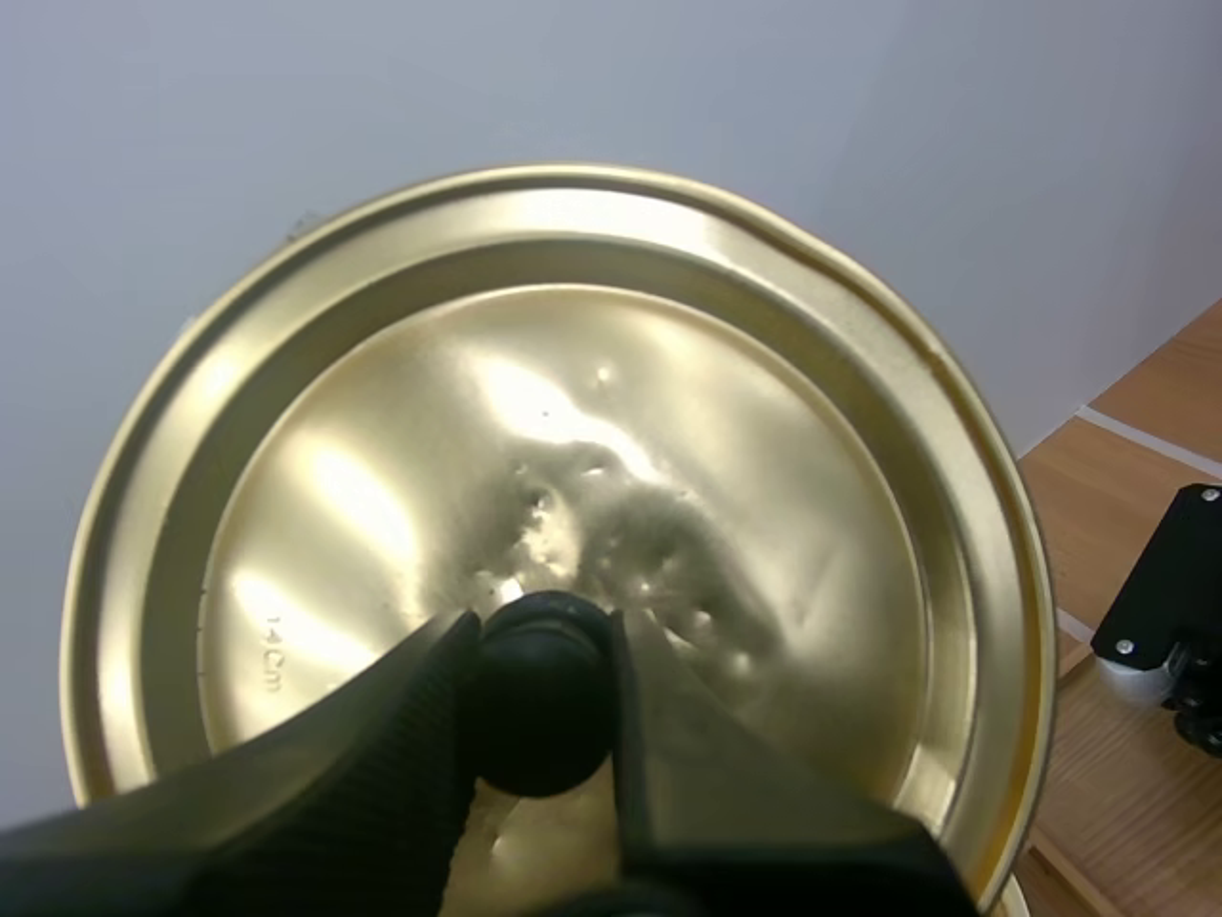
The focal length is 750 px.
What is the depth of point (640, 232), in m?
0.144
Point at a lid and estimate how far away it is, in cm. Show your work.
Pixel: (600, 383)
Edge pixels: (109, 456), (1043, 563)
Apparent span = √((1043 − 109)² + (563 − 456)²) = 940 px
True span ≈ 17.7 cm
Distance from the camera = focal length × true span / apparent span = 750 × 17.7 / 940 = 14.1 cm
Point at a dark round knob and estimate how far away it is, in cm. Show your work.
Pixel: (541, 688)
Edge pixels: (537, 593), (537, 795)
Apparent span = 795 − 593 = 202 px
True span ≈ 3.4 cm
Distance from the camera = focal length × true span / apparent span = 750 × 3.4 / 202 = 12.6 cm
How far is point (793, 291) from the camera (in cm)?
14.2
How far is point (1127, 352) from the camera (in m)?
0.612
